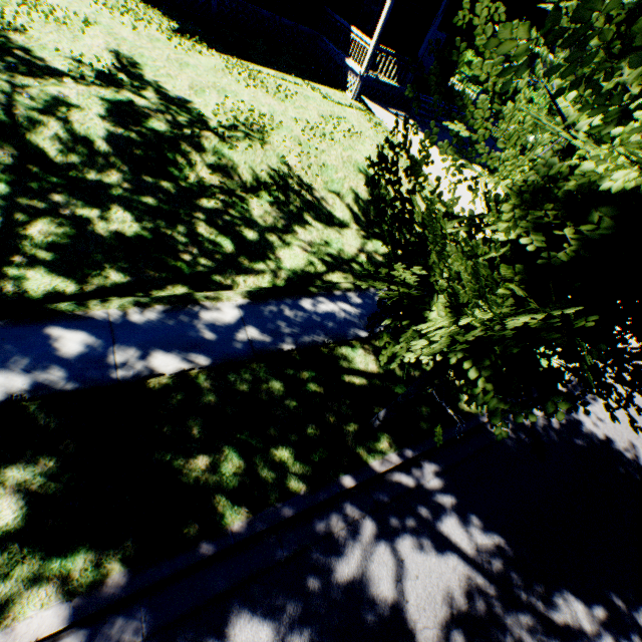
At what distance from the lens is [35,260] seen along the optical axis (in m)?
4.62

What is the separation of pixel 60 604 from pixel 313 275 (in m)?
5.57

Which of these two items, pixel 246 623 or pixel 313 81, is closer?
pixel 246 623

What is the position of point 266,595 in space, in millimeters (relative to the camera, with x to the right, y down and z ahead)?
(-555, 2786, 3260)

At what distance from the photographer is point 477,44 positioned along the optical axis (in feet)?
5.31

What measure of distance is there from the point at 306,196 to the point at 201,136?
2.74 meters

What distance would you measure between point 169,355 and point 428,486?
412 cm

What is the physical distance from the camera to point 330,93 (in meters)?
13.8

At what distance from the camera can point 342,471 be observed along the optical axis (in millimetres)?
4211

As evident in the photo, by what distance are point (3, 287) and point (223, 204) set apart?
13.1 feet

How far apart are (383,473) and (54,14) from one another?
1306 cm

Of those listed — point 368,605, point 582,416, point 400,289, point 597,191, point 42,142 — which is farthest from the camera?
point 582,416

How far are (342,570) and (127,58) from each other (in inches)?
464

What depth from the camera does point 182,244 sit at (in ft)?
19.2

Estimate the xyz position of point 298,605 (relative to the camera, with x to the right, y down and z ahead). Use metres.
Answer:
(-0.23, 2.92, 3.30)

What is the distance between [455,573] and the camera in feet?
13.2

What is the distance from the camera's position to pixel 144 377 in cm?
406

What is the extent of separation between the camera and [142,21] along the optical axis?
10195mm

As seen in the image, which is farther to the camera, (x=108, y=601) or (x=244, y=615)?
(x=244, y=615)

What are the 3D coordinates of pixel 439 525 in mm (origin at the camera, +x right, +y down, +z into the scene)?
(1610, 2765, 4348)

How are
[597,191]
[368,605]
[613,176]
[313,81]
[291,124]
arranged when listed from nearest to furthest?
[613,176] < [597,191] < [368,605] < [291,124] < [313,81]

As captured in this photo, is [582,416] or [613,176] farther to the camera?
[582,416]

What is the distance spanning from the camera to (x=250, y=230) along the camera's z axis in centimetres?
678
